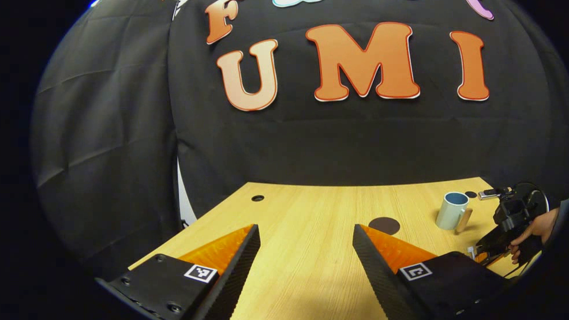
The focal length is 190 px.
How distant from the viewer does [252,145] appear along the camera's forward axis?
2.698 ft

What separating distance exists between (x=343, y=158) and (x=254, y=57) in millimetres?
577

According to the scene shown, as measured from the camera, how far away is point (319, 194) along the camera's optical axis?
0.693 meters

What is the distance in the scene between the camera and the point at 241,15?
562mm

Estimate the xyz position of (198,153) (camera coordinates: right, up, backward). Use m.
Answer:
(-0.503, 0.037, -0.992)

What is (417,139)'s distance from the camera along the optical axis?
531 millimetres

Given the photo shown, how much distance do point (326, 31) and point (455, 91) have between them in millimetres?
516

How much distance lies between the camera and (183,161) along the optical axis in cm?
104.0

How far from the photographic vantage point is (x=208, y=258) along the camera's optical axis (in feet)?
0.285

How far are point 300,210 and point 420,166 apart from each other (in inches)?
19.43

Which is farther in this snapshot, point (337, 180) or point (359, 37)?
point (337, 180)

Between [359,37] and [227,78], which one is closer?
[359,37]

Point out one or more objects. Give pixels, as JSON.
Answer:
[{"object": "cup", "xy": [452, 211]}]

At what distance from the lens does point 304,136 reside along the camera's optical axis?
2.305ft

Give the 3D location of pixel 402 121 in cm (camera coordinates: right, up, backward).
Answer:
(40.2, 14.5, -52.6)

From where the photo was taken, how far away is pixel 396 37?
39.1 cm

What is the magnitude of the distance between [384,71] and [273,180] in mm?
695

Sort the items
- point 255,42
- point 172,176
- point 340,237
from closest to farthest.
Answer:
1. point 340,237
2. point 255,42
3. point 172,176
